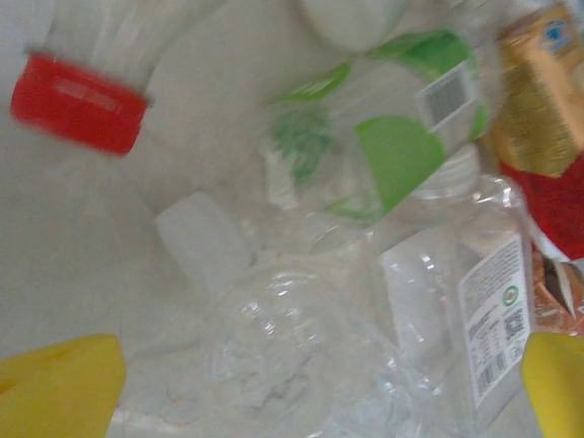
Input: Tell me: right or left, which direction moves the gripper away from the red cap at (78, 103)?
1) right
2) left
Output: 1
Input: Taking the red cap at (78, 103) as the fixed target, in which direction, right or left, must the green-labelled bottle travel within the frame?
1) right
2) left
Output: 2
Input: The red cap at (78, 103) is the target. Does the green-labelled bottle need to go farther from the camera or closer to it to reach it? Choose one.
1) closer
2) farther
Output: 1
